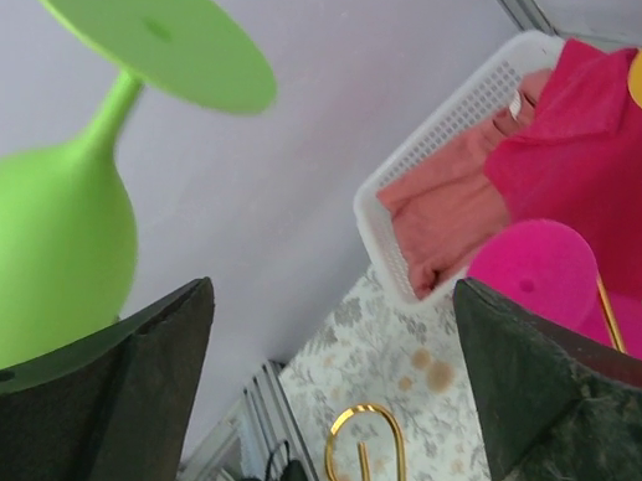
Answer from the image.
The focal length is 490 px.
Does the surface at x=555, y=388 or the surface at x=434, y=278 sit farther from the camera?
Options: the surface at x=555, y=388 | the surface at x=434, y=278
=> the surface at x=434, y=278
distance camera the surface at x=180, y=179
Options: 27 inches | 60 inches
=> 27 inches
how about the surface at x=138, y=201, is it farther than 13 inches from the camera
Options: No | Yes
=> Yes
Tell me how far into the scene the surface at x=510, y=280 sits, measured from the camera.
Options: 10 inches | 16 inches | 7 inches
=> 10 inches
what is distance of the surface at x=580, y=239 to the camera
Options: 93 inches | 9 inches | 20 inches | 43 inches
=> 9 inches
